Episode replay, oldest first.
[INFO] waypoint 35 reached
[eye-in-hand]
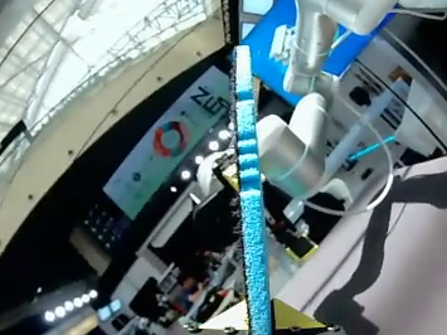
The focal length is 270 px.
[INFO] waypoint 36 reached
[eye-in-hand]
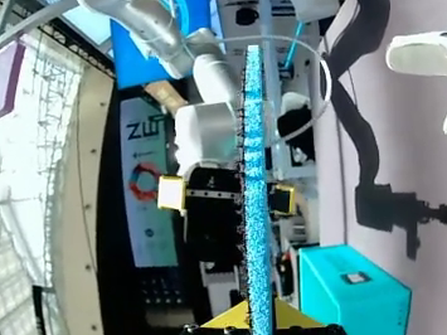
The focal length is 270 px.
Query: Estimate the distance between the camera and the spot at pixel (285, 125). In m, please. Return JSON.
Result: {"estimate_m": 1.65}
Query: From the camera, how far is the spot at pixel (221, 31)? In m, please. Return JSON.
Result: {"estimate_m": 4.09}
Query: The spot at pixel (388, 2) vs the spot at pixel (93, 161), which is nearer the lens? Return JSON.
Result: {"estimate": "spot at pixel (388, 2)"}
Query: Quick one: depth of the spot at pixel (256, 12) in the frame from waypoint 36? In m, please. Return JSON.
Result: {"estimate_m": 3.37}
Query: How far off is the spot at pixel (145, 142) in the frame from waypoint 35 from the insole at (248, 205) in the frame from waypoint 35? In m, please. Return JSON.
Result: {"estimate_m": 6.39}
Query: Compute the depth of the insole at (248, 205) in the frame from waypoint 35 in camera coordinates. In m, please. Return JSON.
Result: {"estimate_m": 0.09}
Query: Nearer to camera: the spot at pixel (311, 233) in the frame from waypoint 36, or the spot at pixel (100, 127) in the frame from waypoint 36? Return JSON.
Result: {"estimate": "spot at pixel (311, 233) in the frame from waypoint 36"}
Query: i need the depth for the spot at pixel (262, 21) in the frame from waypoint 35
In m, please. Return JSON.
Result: {"estimate_m": 1.59}
